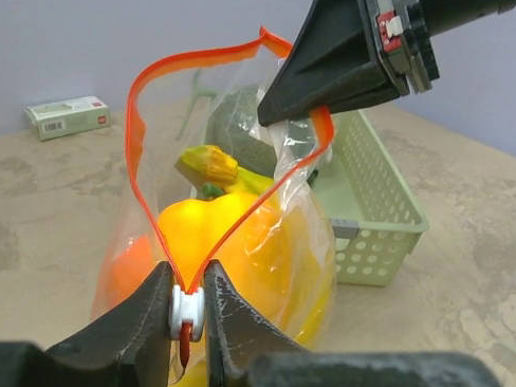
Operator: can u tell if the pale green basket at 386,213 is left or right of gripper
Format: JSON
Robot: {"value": "right"}
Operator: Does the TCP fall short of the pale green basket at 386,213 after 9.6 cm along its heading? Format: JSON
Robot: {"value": true}
